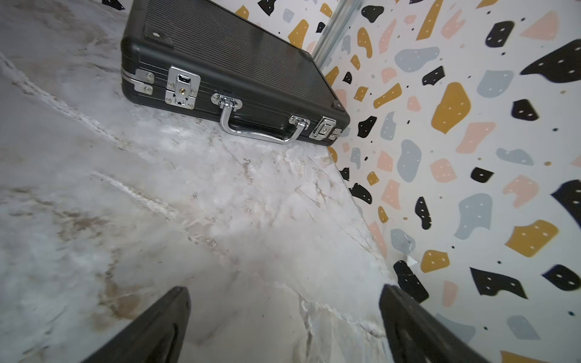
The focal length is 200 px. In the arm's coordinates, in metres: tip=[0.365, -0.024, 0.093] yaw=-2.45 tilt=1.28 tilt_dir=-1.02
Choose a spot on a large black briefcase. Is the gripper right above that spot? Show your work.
Large black briefcase: pixel (232, 65)
Going straight down, the gripper lands at: (237, 332)
Error right in the image ≈ -0.070 m
Error up in the image ≈ 0.221 m
Image right, in the arm's axes = (cos(yaw), sin(yaw)) = (cos(-2.45), sin(-2.45)) = (-0.770, -0.638)
Image up, in the arm's axes = (-sin(yaw), cos(yaw)) = (0.638, -0.770)
Move = error right × image right + error up × image up = -0.070 × (-0.770, -0.638) + 0.221 × (0.638, -0.770) = (0.195, -0.126) m
Target = tip + move = (0.365, -0.024) + (0.195, -0.126) = (0.560, -0.150) m
Distance to move = √(0.195² + (-0.126)²) = 0.232 m
Lined up (within 0.02 m)? 0.232 ≥ 0.02, so no
